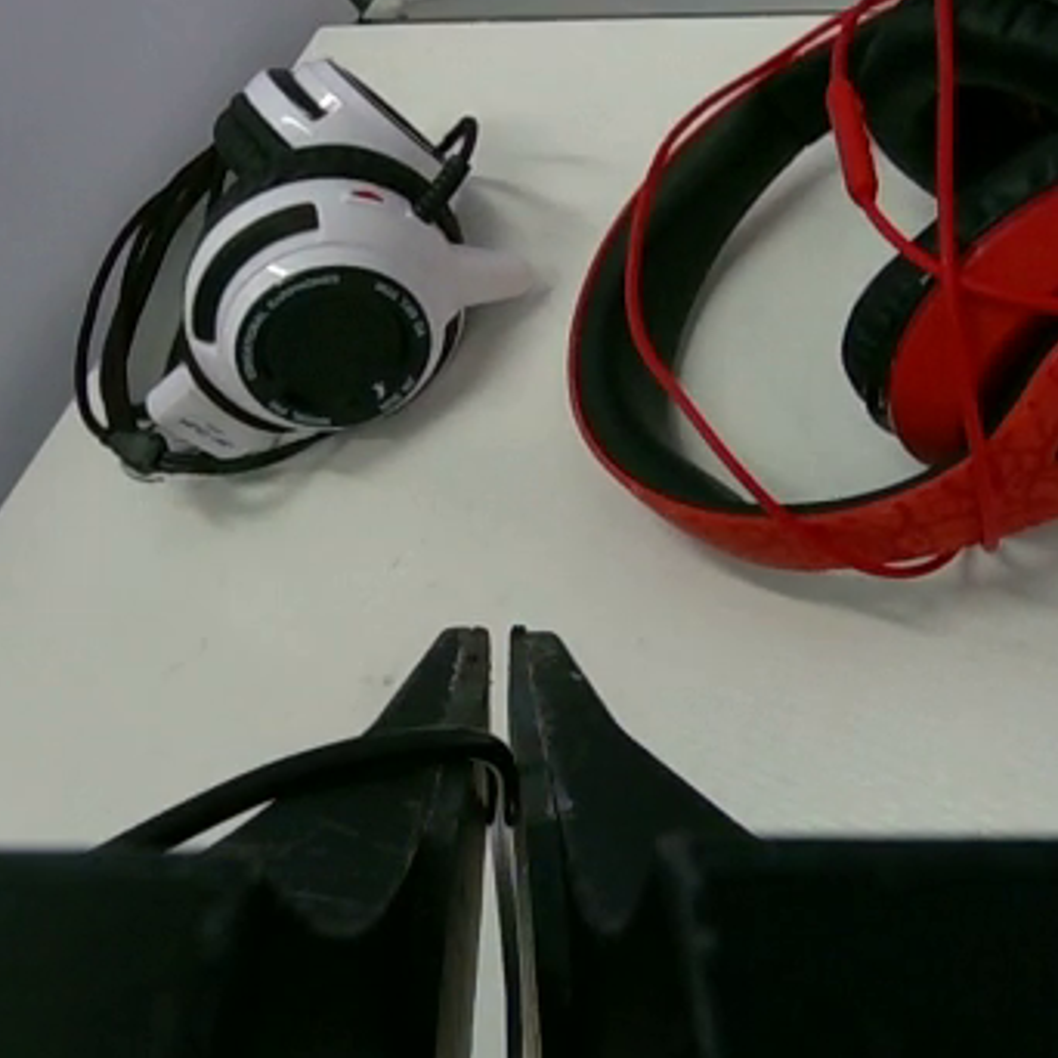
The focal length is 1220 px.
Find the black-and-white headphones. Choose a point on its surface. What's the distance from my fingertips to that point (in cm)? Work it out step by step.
Where the fingertips would meet: pixel (496, 654), depth ≈ 14.9 cm
Black-and-white headphones: pixel (332, 273), depth ≈ 39.5 cm
Ahead = object depth - fingertip depth = 39.5 - 14.9 = 24.6 cm
Right of the fingertips ≈ -5.3 cm
Down from the fingertips ≈ -8.9 cm
Total distance = √(ahead² + right² + down²) = √(24.6² + (-5.3)² + (-8.9)²) = 26.7 cm
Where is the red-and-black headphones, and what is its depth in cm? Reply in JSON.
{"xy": [1047, 357], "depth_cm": 24.7}
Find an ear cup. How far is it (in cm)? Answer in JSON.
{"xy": [1053, 57], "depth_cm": 27.2}
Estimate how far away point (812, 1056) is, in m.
0.031
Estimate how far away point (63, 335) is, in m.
0.633
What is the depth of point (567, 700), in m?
0.115
